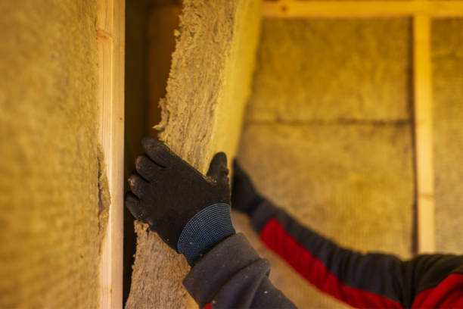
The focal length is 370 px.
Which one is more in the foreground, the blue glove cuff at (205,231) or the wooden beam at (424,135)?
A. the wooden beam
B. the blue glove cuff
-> B.
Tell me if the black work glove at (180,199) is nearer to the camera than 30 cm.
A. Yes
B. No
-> B.
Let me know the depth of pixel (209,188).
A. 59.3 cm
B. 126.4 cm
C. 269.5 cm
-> A.
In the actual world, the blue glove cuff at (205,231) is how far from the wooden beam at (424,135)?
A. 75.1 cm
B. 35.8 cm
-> A.
